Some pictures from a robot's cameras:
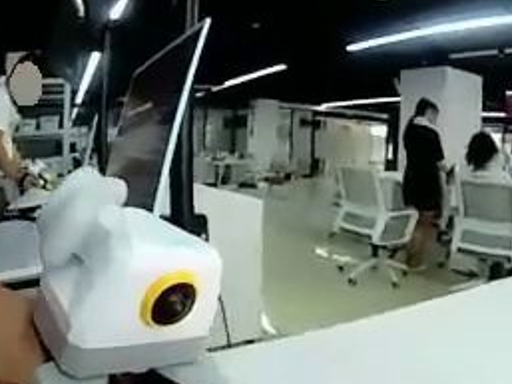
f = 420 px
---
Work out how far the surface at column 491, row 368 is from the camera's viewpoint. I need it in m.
0.42 m.
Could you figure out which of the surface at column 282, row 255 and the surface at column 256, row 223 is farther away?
The surface at column 282, row 255.
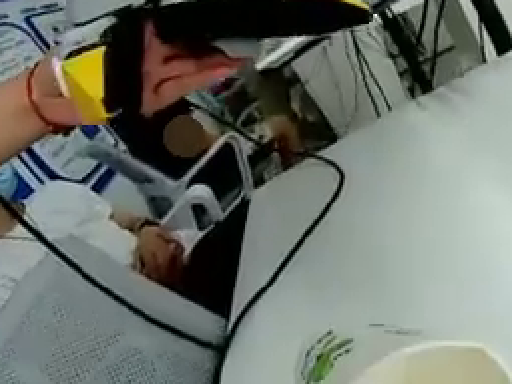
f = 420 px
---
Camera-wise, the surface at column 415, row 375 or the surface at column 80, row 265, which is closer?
The surface at column 415, row 375.
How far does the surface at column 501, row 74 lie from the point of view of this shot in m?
0.41 m.
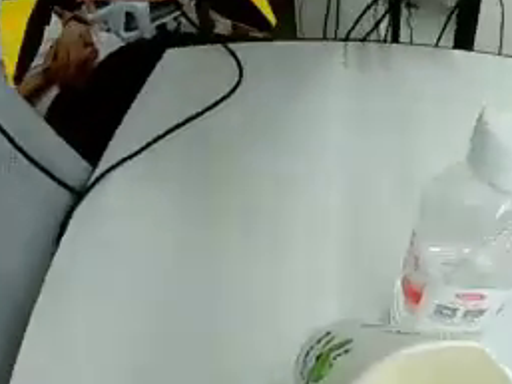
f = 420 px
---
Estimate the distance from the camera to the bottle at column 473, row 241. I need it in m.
0.14 m.
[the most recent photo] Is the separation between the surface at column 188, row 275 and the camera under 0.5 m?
Yes.
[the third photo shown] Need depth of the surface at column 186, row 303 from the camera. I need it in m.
0.29 m.
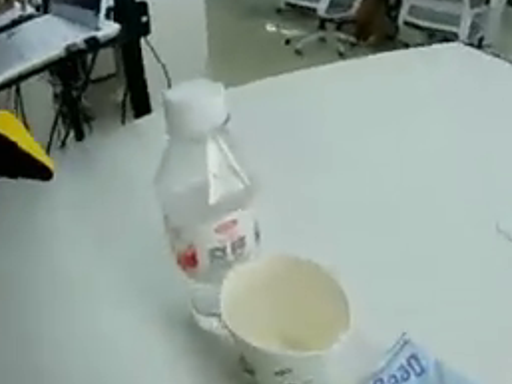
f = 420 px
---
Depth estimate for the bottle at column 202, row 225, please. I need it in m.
0.23 m.
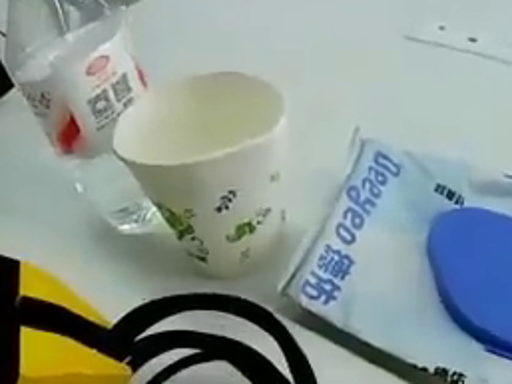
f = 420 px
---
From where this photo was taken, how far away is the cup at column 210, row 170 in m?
0.15 m.
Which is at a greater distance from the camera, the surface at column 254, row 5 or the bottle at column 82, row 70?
The surface at column 254, row 5.
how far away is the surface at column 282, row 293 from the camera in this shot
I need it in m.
0.18 m.
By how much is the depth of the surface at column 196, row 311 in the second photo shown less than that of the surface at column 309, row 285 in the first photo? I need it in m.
2.75 m.
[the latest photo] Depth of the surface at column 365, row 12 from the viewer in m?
0.42 m.
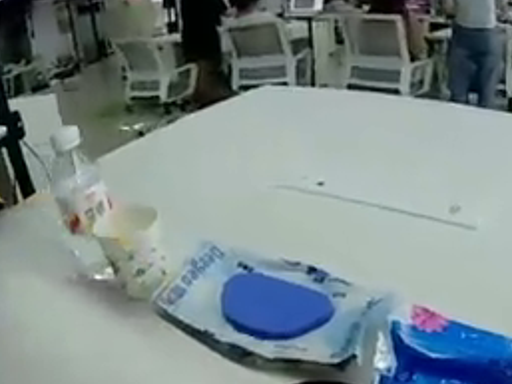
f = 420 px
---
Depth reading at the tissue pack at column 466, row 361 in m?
0.26 m.
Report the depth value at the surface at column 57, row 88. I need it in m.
5.27 m.
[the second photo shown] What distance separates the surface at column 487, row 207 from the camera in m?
0.27 m.
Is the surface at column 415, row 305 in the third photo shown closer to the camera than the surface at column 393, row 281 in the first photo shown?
Yes.
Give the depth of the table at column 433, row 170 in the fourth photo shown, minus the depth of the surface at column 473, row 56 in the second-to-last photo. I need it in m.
0.14 m.
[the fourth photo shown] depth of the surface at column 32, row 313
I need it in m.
0.32 m.
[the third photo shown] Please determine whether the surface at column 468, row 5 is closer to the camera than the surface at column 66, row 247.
No.
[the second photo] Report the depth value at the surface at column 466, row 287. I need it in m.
0.22 m.
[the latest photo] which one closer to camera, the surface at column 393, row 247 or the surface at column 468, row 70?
The surface at column 393, row 247.
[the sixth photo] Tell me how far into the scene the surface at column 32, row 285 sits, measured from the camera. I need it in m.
0.48 m.
